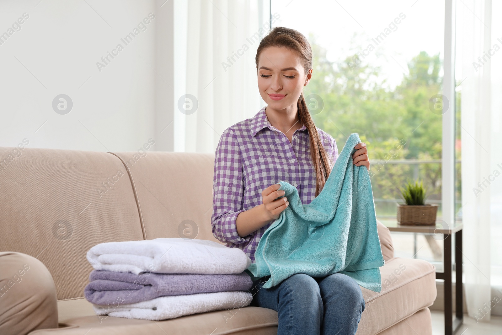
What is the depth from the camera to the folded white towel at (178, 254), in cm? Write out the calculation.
Edge pixels: (86, 256), (247, 256)
Real size across the view ≈ 37.5 cm
Size in the image = 247 - 86 = 161 px
Focal length ≈ 440 px
Distance from the camera = focal length × real size / size in the image = 440 × 37.5 / 161 = 102.5 cm
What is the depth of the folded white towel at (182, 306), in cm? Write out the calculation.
Edge pixels: (96, 314), (252, 295)
Real size across the view ≈ 35.6 cm
Size in the image = √((252 - 96)² + (314 - 295)²) = 157 px
Distance from the camera = focal length × real size / size in the image = 440 × 35.6 / 157 = 99.8 cm
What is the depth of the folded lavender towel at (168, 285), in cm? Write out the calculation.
Edge pixels: (85, 287), (251, 287)
Real size across the view ≈ 37.4 cm
Size in the image = 251 - 85 = 166 px
Distance from the camera = focal length × real size / size in the image = 440 × 37.4 / 166 = 99.1 cm
